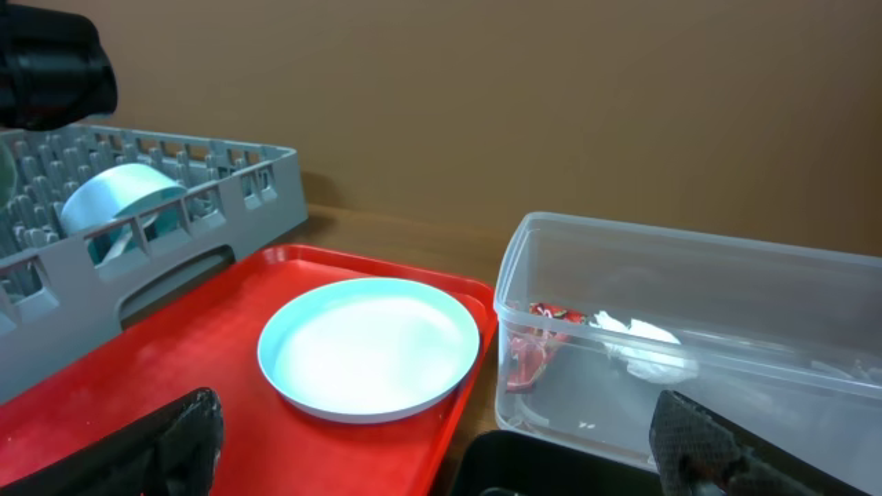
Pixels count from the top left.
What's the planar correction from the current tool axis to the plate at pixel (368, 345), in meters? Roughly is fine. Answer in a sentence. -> Aligning the claw with the plate at pixel (368, 345) in the gripper's own frame takes 0.06 m left and 0.17 m down.
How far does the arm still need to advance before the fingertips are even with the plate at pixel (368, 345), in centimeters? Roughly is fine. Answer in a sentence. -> Along the gripper's pointing direction, the plate at pixel (368, 345) lies ahead of the fingertips by 25 cm.
